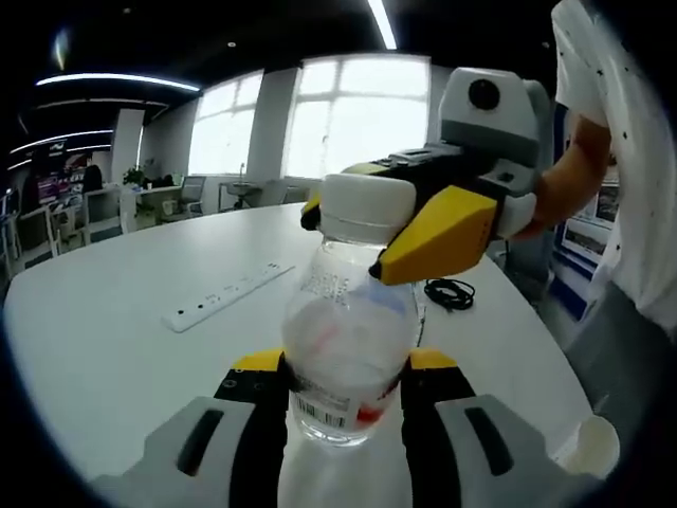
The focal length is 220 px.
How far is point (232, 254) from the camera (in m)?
0.47
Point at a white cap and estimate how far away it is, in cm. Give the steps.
Position in the image: (365, 209)
Edge pixels: (321, 203), (411, 214)
Apparent size = √((411 − 321)² + (214 − 203)²) = 91 px
True size ≈ 2.9 cm
Distance from the camera = focal length × true size / apparent size = 220 × 2.9 / 91 = 7.0 cm
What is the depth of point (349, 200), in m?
0.07
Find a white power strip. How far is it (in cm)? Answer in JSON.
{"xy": [188, 314], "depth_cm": 24.4}
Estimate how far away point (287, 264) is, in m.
0.47
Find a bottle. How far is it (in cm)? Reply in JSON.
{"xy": [349, 328], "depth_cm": 7.2}
